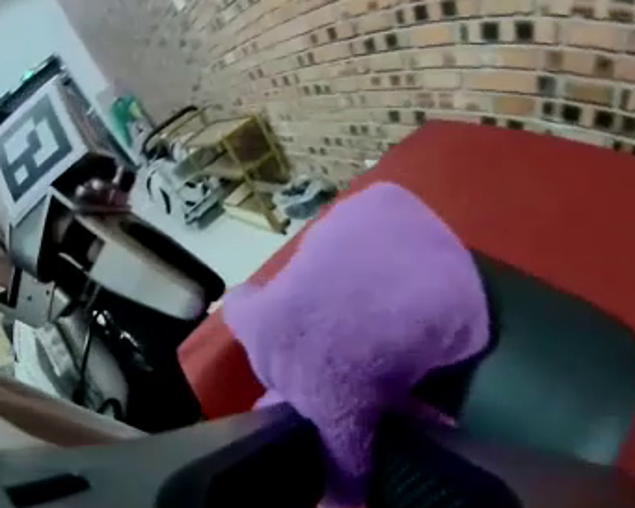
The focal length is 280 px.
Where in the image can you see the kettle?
(567,369)

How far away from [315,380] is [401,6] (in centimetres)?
86.8

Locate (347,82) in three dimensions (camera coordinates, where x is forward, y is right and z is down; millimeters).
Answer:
(925, 98, -624)

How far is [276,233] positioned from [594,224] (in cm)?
165.9

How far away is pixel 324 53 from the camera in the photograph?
886mm

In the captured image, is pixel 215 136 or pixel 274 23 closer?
pixel 274 23

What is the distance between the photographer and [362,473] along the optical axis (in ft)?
0.296

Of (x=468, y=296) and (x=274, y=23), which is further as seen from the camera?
(x=274, y=23)

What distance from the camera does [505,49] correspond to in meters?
0.469

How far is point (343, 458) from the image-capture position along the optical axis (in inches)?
3.56

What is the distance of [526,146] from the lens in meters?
0.331

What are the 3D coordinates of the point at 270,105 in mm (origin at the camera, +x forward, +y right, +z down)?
(1405, -259, -795)

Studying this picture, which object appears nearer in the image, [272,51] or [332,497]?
[332,497]

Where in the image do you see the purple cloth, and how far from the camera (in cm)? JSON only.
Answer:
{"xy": [367, 302], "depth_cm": 9.5}

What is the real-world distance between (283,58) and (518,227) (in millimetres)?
1192

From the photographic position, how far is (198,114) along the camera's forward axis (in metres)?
2.152

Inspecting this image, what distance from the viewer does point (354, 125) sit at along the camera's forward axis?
3.512 ft

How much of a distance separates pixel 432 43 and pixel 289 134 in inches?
39.78

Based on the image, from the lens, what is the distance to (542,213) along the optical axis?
10.15 inches
